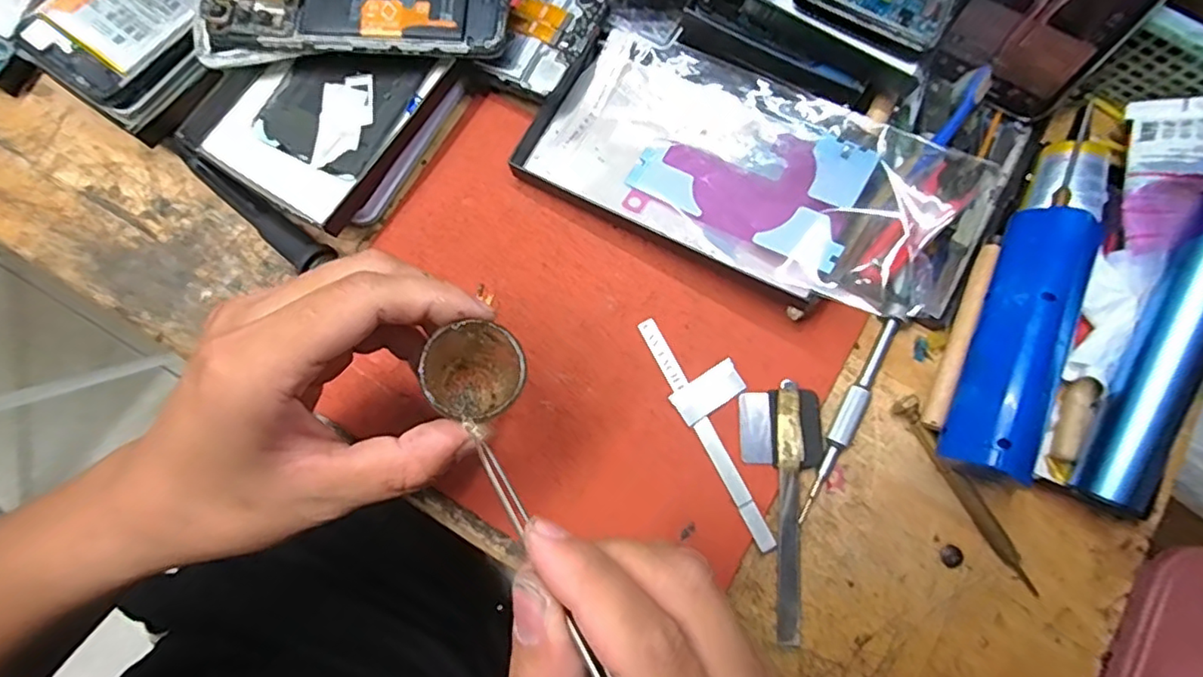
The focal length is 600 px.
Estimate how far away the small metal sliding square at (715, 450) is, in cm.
30.4
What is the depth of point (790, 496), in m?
0.29
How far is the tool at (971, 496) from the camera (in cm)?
29.8
